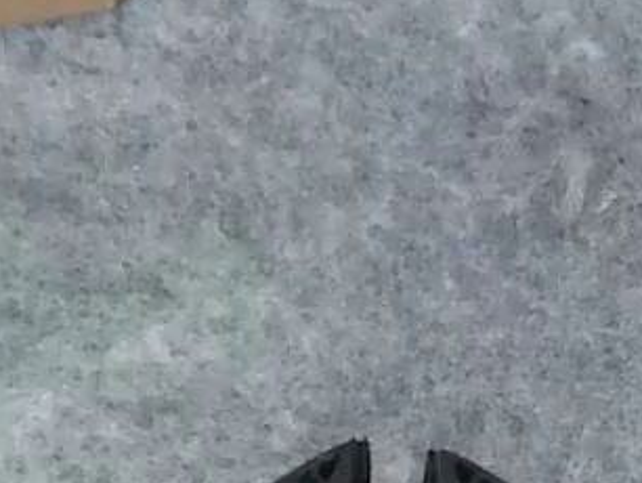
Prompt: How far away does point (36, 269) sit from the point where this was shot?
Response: 18.2 centimetres

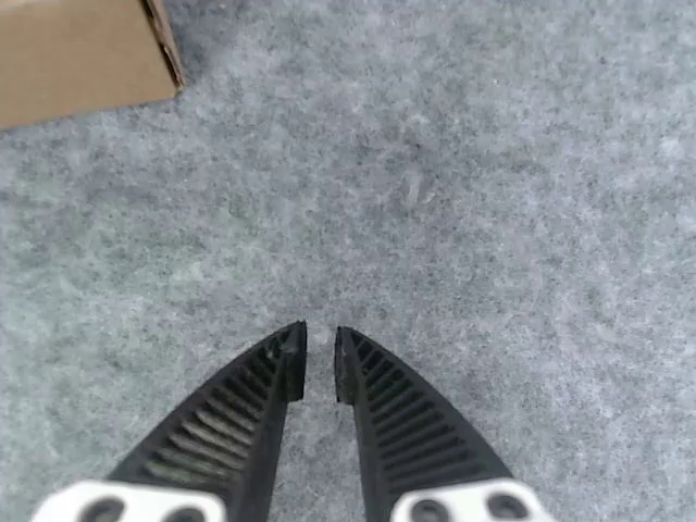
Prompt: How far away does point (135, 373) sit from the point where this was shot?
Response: 18.9 centimetres

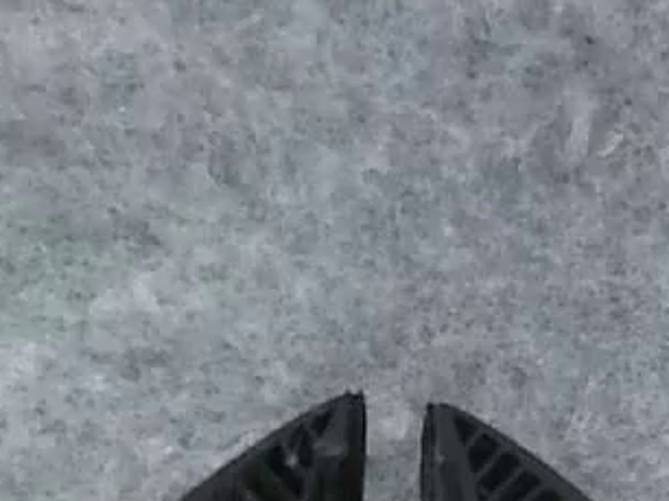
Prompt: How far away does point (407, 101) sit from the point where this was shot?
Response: 20.4 centimetres

